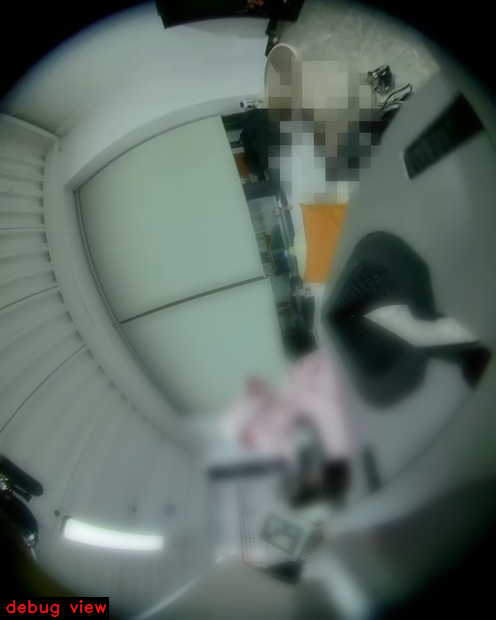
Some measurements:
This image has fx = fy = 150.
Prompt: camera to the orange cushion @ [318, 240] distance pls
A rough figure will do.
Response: 0.74 m

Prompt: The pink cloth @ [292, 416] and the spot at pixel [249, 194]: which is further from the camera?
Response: The spot at pixel [249, 194]

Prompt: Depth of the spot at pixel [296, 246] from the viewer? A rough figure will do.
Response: 0.96 m

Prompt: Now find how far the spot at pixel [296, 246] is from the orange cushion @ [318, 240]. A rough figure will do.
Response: 0.24 m

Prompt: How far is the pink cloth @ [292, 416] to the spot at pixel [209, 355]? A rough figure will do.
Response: 1.51 m

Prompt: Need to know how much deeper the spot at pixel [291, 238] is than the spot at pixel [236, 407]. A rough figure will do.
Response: 1.09 m

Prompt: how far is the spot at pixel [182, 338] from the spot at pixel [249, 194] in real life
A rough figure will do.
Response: 1.56 m

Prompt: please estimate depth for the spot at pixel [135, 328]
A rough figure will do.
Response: 1.38 m

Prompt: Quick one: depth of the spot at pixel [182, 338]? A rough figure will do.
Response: 1.46 m

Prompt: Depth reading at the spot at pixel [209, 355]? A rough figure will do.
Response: 1.55 m

